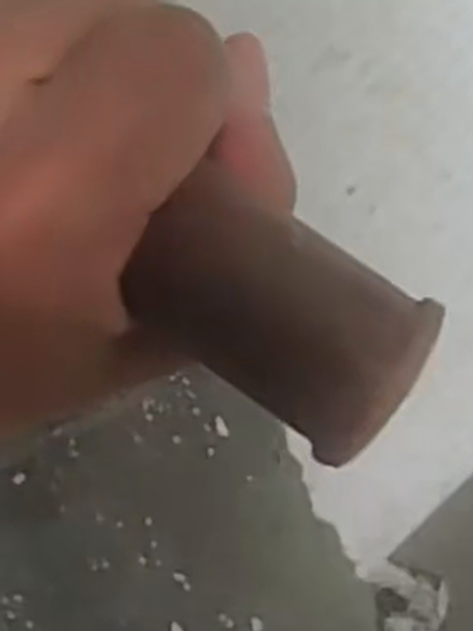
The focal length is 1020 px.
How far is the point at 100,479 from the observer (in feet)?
0.872

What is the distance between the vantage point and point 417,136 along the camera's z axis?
27.4 cm

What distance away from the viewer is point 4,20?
16.7 cm

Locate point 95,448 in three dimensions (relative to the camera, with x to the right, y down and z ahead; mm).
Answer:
(-36, 34, 265)

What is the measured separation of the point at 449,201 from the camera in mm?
277

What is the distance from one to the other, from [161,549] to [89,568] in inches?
0.75

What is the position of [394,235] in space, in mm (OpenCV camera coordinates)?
(42, -22, 277)

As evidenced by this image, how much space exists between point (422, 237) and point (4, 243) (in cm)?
15.2

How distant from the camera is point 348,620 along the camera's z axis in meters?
0.282

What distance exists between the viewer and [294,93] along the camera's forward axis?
270 millimetres

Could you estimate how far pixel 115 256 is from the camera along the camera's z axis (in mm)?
164

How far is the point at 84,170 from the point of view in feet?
0.505

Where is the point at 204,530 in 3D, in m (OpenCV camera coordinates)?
(-0.009, 0.055, 0.271)

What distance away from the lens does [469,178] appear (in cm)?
27.8

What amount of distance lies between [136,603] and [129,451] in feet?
0.128
